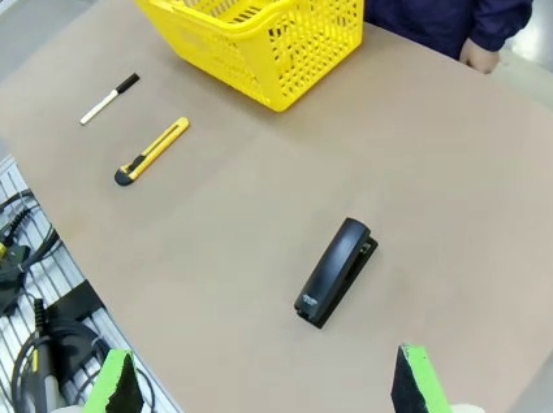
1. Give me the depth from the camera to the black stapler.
around 482 mm
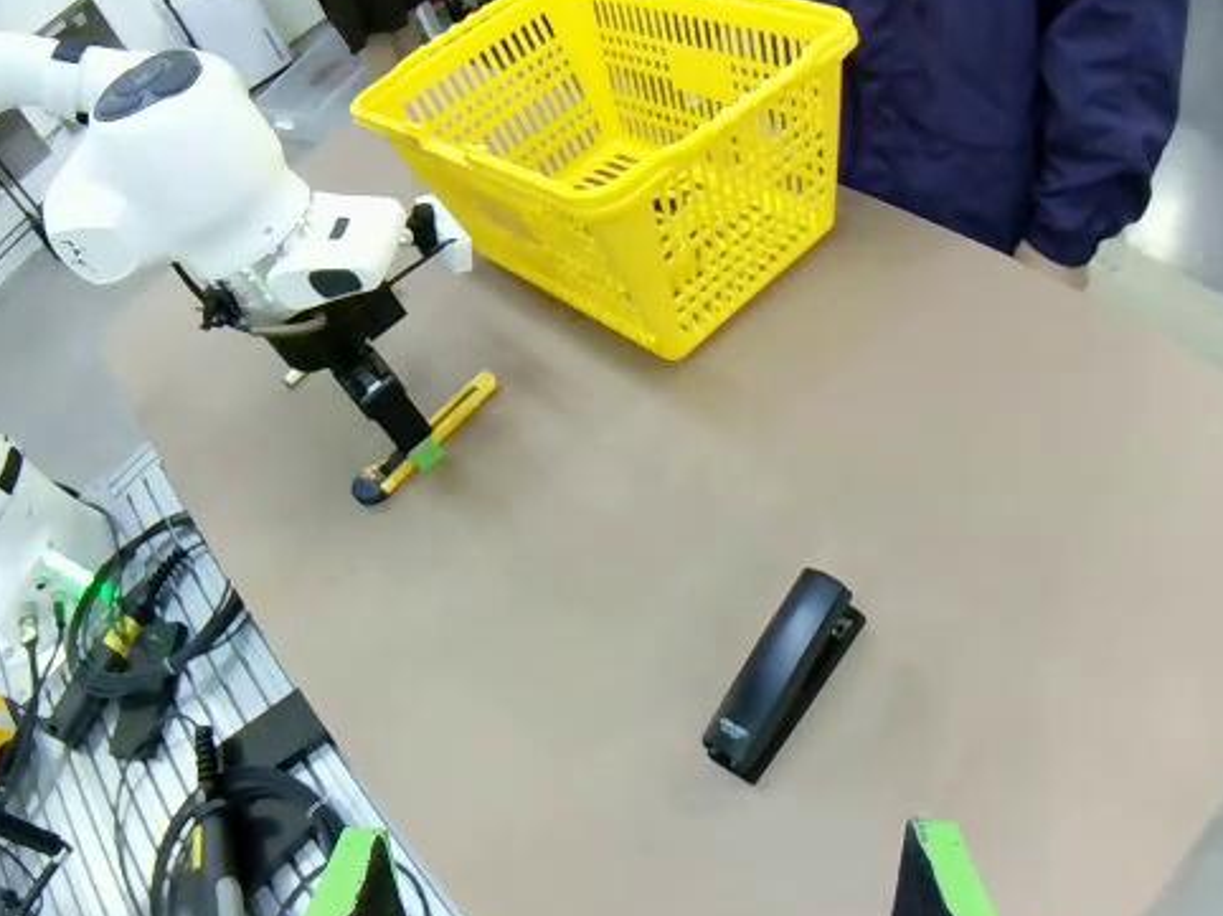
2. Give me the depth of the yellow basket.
around 830 mm
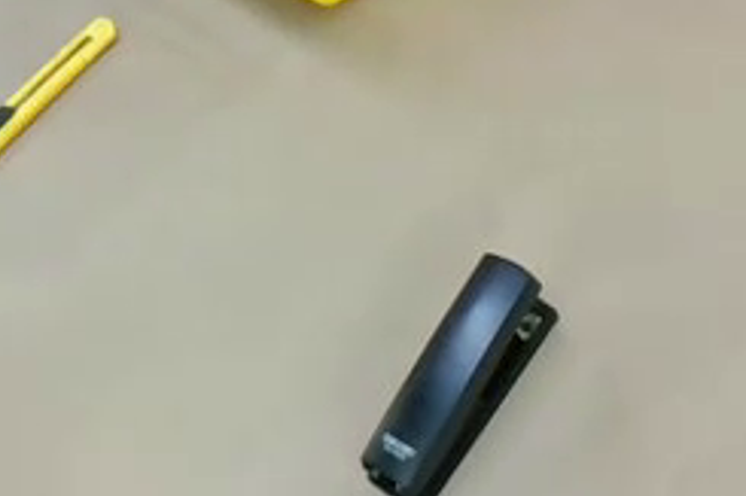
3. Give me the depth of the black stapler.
around 482 mm
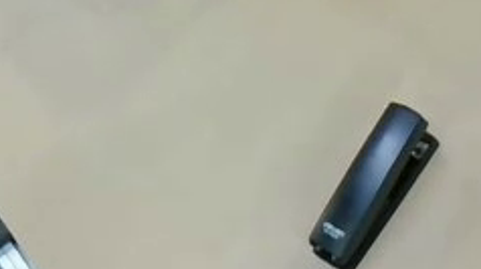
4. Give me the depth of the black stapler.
around 483 mm
